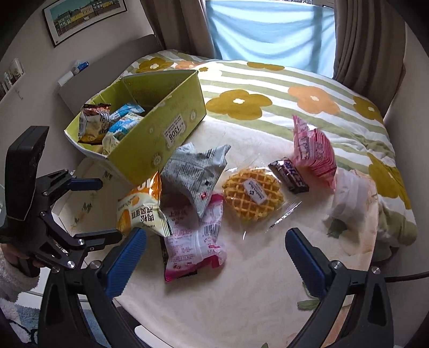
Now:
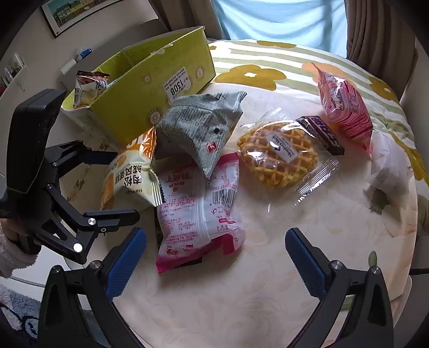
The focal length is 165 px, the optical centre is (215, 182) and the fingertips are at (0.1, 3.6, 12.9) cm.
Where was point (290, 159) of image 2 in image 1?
[261, 201]
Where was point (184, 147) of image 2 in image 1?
[183, 192]
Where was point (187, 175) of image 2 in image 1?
[184, 212]
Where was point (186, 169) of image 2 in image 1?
[184, 207]
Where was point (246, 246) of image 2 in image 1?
[227, 262]
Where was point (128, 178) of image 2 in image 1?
[143, 216]
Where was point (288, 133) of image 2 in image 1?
[261, 179]
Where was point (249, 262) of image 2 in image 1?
[230, 273]
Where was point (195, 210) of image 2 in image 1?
[192, 239]
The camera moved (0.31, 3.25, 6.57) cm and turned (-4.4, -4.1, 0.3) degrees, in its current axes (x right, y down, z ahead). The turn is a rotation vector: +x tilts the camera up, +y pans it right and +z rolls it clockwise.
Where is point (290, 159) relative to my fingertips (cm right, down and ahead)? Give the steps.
In image 1: (261, 201)
Lens distortion: too large to triangulate
Depth ≈ 15.5 cm
Right of the camera ≈ 7.7 cm
Down from the camera ≈ -2.4 cm
Offset = (right, down, depth) - fingertips = (7.7, -2.4, 15.5) - (0.1, 3.6, 12.9) = (7.6, -6.0, 2.6) cm
Between the fingers? no
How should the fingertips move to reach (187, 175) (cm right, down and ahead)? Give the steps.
In image 1: (184, 212)
Lens distortion: small
Corrected for the turn = (184, 212) rotated by (4.4, 4.1, -0.3) degrees = (196, 199)
Parallax in y = 199 - 175 = 24 px
Pixels from centre = 199 - 182 = 17 px
Depth = (focal length × move down - pixels from centre × move ahead) / parallax = (165 × 3.25 - 17 × 6.57) / 24 = (536.25 - 111.69) / 24 = 424.56 / 24 = 17.7 cm
Right of the camera = (x - centre x) × depth / focal length = (187 - 215) × 17.7 / 165 = -3.0 cm
Down from the camera = (y - centre y) × depth / focal length = (175 - 182) × 17.7 / 165 = -0.8 cm
Offset = (right, down, depth) - fingertips = (-3.0, -0.8, 17.7) - (0.1, 3.6, 12.9) = (-3.1, -4.4, 4.8) cm
Between the fingers? no
